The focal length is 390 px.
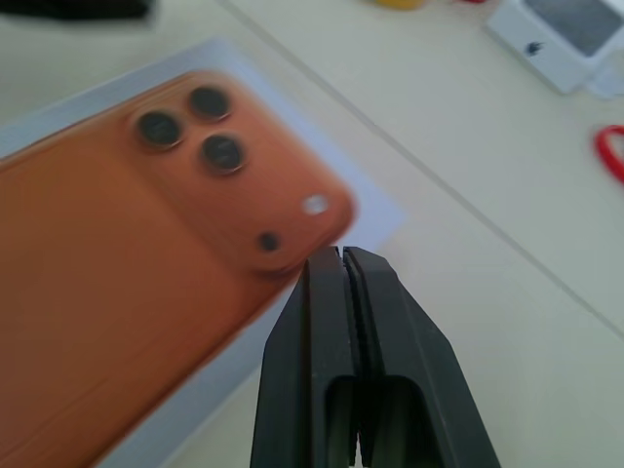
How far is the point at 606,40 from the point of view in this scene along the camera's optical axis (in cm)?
36.2

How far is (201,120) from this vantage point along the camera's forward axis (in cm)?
14.9

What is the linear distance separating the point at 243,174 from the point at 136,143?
3.9 centimetres

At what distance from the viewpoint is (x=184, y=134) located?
0.471ft

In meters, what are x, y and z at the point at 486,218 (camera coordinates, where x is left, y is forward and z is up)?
(-0.103, 0.220, 0.008)

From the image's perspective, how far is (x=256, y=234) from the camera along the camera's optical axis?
13.5cm

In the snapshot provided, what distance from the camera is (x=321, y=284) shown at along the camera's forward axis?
0.074 m

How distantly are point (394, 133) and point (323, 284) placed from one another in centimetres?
17.9

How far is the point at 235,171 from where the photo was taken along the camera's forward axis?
0.469 ft

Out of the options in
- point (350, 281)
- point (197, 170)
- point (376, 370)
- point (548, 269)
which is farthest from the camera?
point (548, 269)

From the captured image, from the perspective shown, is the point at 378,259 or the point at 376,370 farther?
the point at 378,259

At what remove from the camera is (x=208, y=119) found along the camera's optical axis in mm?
150

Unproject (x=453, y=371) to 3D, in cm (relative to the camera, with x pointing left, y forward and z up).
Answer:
(-2.4, 6.1, -2.2)

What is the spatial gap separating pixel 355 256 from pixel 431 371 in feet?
0.102

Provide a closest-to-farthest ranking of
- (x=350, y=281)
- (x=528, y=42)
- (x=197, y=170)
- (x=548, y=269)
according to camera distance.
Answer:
(x=350, y=281), (x=197, y=170), (x=548, y=269), (x=528, y=42)

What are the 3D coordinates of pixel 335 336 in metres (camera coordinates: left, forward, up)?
(-0.005, 0.063, -0.017)

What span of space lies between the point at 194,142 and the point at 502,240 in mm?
173

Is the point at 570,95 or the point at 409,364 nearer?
the point at 409,364

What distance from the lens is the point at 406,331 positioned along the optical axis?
0.064m

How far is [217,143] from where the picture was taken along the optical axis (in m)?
0.146

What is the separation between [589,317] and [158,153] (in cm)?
23.2

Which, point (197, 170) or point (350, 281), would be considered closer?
point (350, 281)

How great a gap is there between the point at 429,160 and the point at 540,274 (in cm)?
8.9
